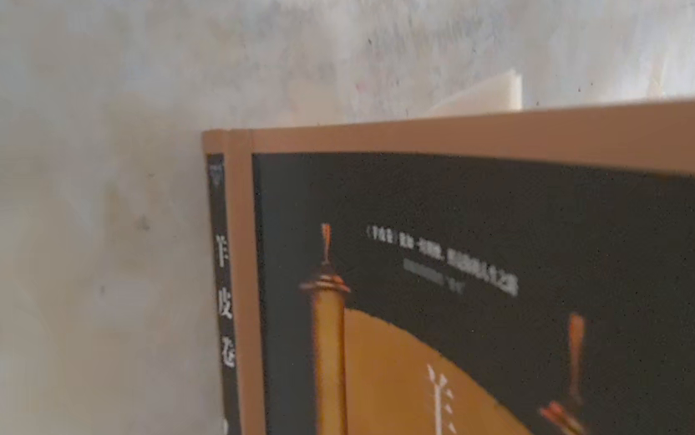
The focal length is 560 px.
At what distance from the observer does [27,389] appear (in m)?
0.123

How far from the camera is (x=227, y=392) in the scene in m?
0.157

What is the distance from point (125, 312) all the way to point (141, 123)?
0.044 metres

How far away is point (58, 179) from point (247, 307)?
5.0cm

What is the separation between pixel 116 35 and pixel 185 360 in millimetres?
80

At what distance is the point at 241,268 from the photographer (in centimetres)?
13.0

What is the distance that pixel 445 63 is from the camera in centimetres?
24.0

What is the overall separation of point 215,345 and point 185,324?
1.2 centimetres

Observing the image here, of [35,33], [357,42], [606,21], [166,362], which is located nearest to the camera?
[35,33]

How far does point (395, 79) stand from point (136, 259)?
0.390ft

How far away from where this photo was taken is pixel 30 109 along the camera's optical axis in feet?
0.397

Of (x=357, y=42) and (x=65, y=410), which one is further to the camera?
(x=357, y=42)

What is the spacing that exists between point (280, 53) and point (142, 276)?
0.074 metres

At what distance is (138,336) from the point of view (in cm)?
14.3

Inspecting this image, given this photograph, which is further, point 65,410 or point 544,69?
point 544,69

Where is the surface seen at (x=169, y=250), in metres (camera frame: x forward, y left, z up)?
(0.148, 0.047, -0.009)

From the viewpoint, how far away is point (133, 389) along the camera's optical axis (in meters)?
0.143

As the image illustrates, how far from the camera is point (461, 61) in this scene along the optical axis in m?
0.249

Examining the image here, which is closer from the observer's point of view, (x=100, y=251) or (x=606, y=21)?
(x=100, y=251)

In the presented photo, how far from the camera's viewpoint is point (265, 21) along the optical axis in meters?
0.167

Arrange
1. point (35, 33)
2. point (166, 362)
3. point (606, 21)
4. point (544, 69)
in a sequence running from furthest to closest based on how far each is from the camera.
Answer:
point (606, 21)
point (544, 69)
point (166, 362)
point (35, 33)

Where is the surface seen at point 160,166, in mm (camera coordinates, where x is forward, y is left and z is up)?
(145, 48, 12)

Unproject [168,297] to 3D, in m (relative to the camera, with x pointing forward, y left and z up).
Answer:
(0.148, 0.048, -0.021)
